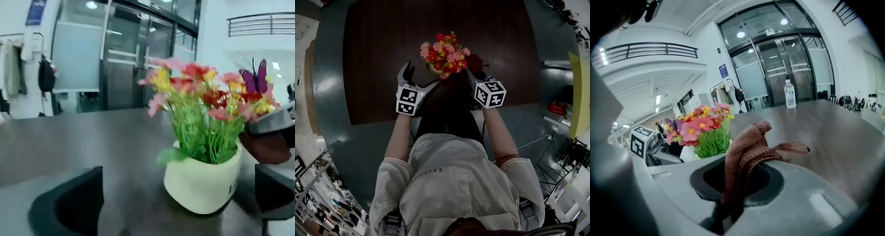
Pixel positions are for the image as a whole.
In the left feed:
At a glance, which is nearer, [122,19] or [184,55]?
[122,19]

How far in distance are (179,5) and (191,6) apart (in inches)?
20.92

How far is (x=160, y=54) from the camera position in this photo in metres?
2.70

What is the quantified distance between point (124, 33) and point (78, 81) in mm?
1325

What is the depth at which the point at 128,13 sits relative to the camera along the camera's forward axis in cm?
207.5

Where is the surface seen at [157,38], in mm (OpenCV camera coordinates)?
(142, -1912, 2527)

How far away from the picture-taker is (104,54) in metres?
2.17

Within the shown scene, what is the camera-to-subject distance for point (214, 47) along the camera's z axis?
9.996 feet

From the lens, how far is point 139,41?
240.0 centimetres

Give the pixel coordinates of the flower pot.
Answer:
(202, 182)

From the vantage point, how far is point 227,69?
3.67 m

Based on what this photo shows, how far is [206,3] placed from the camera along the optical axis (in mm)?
2395

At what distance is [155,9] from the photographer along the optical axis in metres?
2.15

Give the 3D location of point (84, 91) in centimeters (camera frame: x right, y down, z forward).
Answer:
(-123.4, -49.2, 226.8)

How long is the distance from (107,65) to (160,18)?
172.4 centimetres

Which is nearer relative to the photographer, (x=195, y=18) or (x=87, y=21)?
(x=87, y=21)

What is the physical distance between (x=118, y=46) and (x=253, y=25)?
13.849 feet
